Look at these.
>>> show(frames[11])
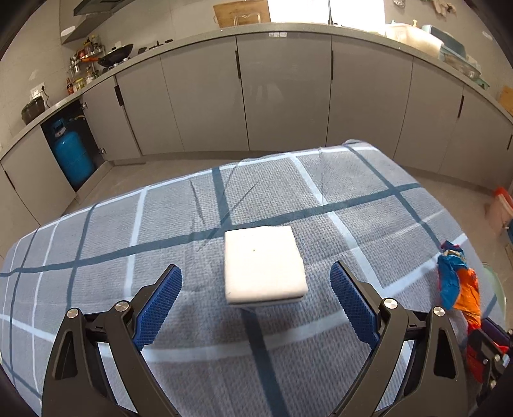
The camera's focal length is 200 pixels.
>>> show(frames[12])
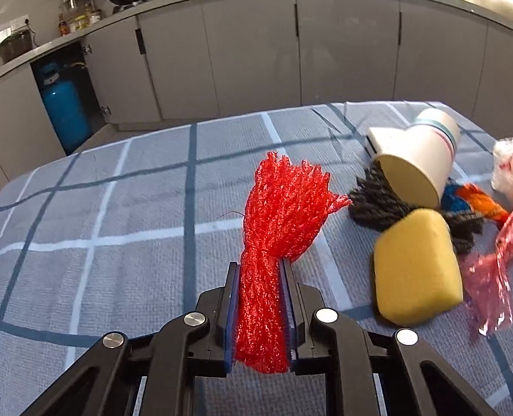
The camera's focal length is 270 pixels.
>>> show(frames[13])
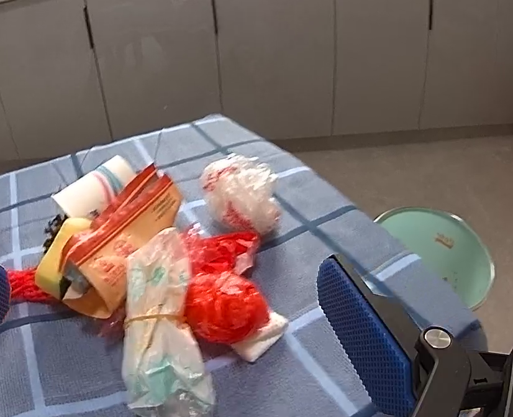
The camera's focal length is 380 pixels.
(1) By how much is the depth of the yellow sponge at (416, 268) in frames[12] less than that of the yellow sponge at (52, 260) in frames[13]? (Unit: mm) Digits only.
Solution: 157
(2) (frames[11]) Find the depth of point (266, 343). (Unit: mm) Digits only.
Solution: 117
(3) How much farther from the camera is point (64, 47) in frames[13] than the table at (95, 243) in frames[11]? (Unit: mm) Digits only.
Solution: 931
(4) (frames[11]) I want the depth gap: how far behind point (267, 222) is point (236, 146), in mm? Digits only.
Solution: 905
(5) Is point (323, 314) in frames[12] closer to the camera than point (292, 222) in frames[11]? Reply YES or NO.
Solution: YES
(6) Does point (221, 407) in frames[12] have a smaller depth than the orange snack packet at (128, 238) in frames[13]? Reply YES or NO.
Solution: YES
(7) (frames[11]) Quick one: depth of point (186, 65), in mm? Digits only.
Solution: 760
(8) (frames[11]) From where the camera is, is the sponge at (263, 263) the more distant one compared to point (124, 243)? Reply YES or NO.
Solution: NO
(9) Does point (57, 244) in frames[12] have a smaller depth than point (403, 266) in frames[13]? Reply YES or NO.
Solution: YES
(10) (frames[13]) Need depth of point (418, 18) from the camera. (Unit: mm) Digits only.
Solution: 1231
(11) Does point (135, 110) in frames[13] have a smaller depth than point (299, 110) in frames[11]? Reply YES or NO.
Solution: NO
